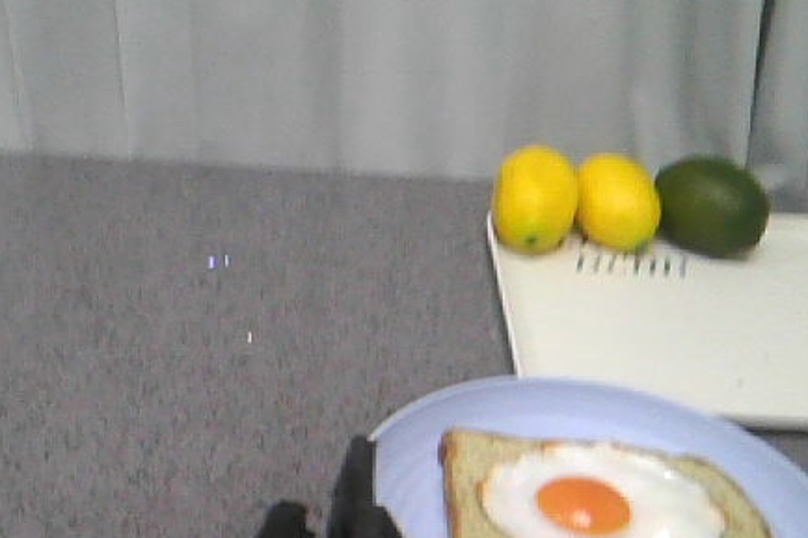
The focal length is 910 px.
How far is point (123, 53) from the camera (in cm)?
74.4
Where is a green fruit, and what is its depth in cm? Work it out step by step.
Pixel: (715, 203)
Opposite edges: (712, 157), (712, 254)
Size in the image = 254 − 157 = 97 px
Actual size ≈ 7.0 cm
Distance = focal length × actual size ÷ size in the image = 910 × 7.0 ÷ 97 = 65.7 cm
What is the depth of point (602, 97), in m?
0.742
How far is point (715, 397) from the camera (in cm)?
52.9
